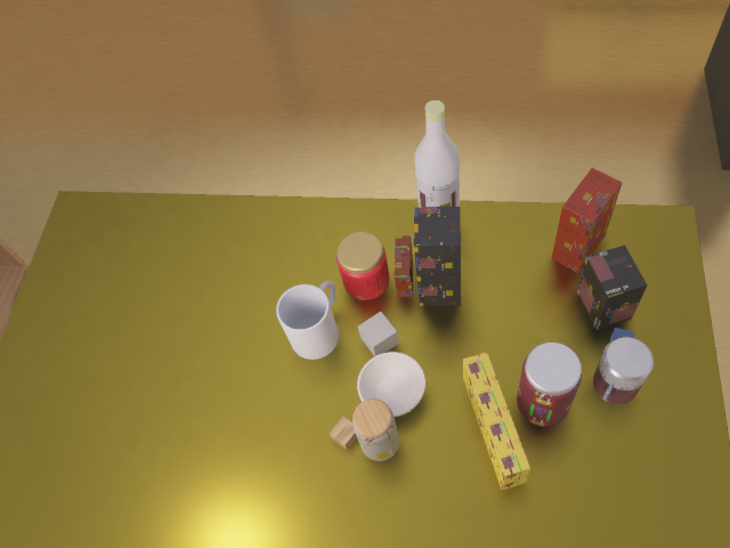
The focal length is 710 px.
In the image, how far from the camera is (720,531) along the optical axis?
1.023 meters

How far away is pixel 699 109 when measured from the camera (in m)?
2.449

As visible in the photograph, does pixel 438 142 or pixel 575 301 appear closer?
pixel 438 142

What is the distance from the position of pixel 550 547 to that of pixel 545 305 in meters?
0.403

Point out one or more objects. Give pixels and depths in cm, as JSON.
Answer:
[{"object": "bottle", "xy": [437, 162], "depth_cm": 116.7}, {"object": "mug", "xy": [305, 314], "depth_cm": 126.7}, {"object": "jar", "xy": [363, 265], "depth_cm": 119.9}]

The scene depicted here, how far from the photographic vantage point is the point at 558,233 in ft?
3.969

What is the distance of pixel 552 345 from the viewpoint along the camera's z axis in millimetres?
1042

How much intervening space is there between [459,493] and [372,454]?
5.78 inches

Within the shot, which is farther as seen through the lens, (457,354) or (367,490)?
(457,354)

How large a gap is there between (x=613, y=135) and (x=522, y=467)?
1726 millimetres

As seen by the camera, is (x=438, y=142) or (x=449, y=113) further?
(x=449, y=113)

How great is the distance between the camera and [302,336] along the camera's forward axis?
45.65 inches

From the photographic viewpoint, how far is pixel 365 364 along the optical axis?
117.9 centimetres

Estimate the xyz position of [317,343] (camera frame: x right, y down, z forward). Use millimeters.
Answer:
(-78, 115, 1191)

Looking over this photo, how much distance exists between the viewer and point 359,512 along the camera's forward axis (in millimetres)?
1102

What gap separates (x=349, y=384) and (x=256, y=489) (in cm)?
22.3

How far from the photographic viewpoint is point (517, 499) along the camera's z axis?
1.082 m

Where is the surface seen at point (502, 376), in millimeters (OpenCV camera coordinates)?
(230, 171, 1184)
